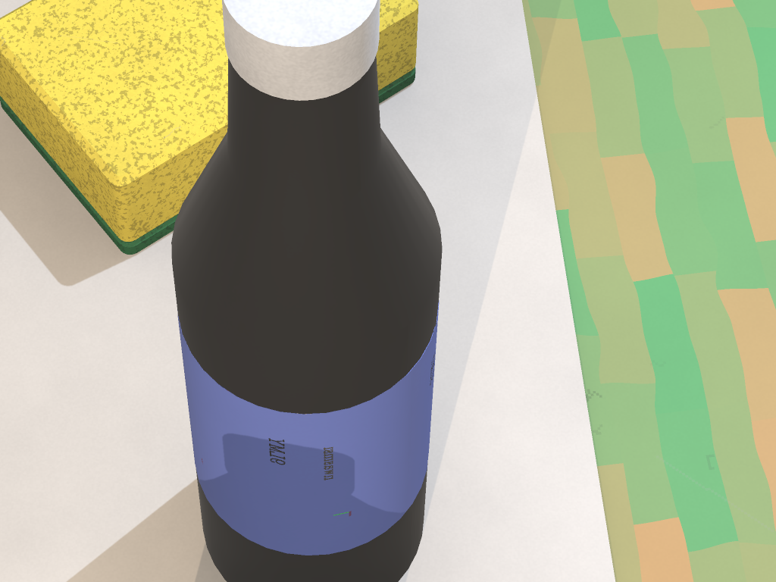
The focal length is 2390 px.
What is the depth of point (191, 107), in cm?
66.9
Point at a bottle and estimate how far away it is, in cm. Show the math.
Position in the image: (308, 308)
Edge pixels: (175, 291), (439, 291)
Span in pixels = 439 − 175 = 264 px
Real span ≈ 5.8 cm
Depth = focal length × real span / span in pixels = 2390 × 5.8 / 264 = 52.5 cm
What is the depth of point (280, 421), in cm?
53.7
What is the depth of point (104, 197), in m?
0.67
